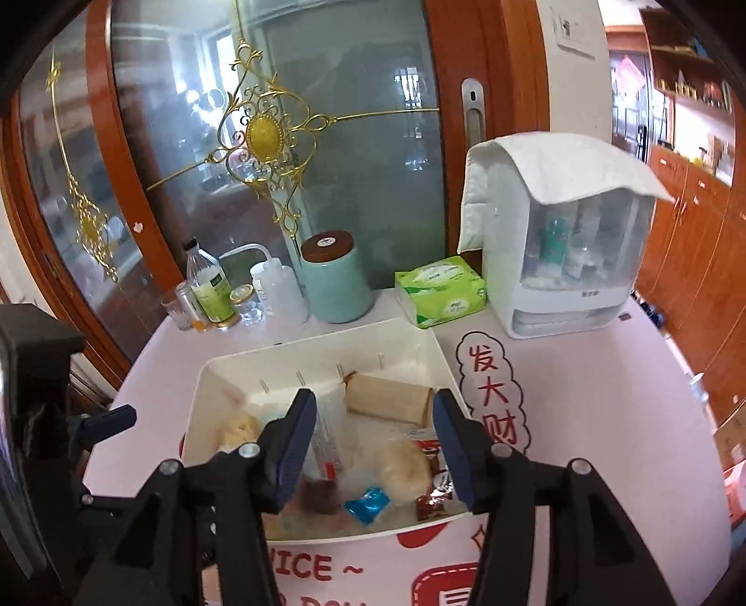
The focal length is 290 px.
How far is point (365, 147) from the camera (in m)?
0.407
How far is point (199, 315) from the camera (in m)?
0.515
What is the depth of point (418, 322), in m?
0.435
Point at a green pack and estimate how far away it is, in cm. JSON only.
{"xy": [441, 291], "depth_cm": 42.6}
